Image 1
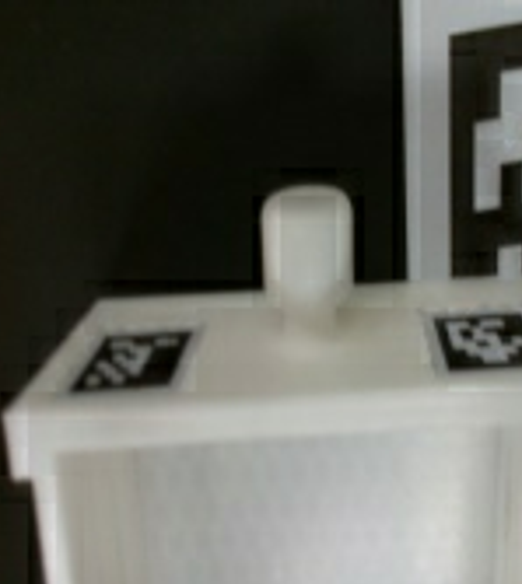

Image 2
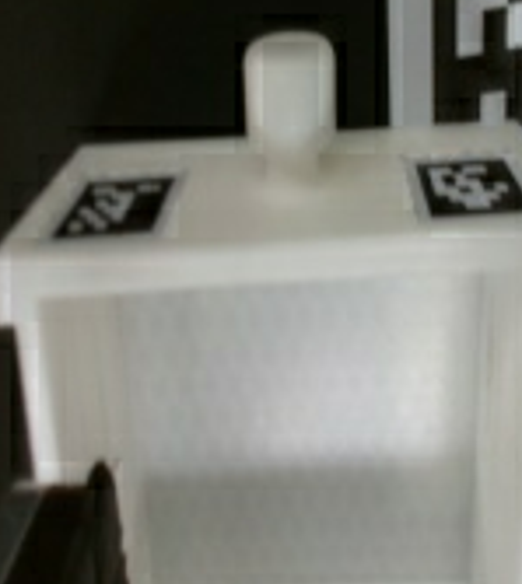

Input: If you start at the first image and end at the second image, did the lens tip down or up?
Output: down
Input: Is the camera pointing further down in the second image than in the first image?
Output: yes
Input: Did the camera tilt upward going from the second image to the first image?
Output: yes
